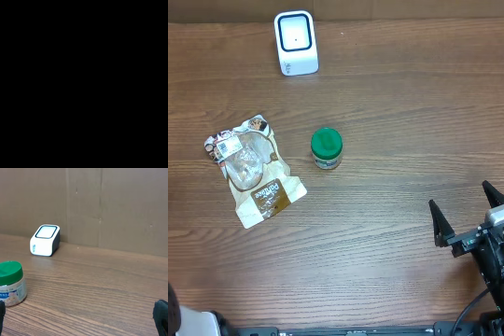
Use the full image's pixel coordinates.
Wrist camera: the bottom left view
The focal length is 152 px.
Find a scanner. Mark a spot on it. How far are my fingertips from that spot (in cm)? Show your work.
Where the fingertips would meet: at (81, 306), depth ≈ 9.5 cm
Scanner: at (45, 240), depth ≈ 55.7 cm
Forward = object depth - fingertip depth = 55.7 - 9.5 = 46.2 cm
Right of the fingertips ≈ -13.5 cm
Down from the fingertips ≈ -7.4 cm
Straight-line distance = √(forward² + right² + down²) = √(46.2² + (-13.5)² + (-7.4)²) = 48.7 cm
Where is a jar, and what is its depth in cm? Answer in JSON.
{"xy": [7, 283], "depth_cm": 31.2}
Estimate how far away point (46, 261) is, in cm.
54.1
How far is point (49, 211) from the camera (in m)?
0.681
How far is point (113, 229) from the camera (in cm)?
60.7
